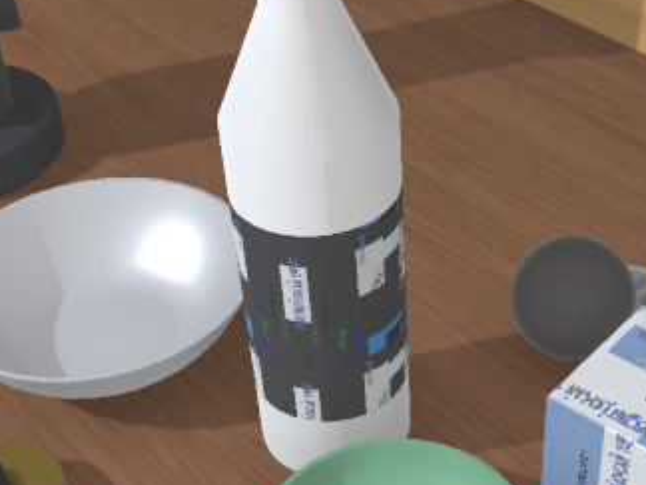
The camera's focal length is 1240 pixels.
How far from the camera would you say the bottle at <314, 178> is? I need it in cm. Roughly is fine. Number only. -> 50
From where the camera stands, is the spot at <170, 114> or the spot at <160, 238> closer? -> spot at <160, 238>
Is the spot at <194, 132> or is the spot at <359, 484> the farther one from the camera? -> spot at <194, 132>
I'd like to know the distance between the bottle at <314, 178> and the spot at <371, 452>. I need it in cm. Roughly is fine. Number only. -> 15
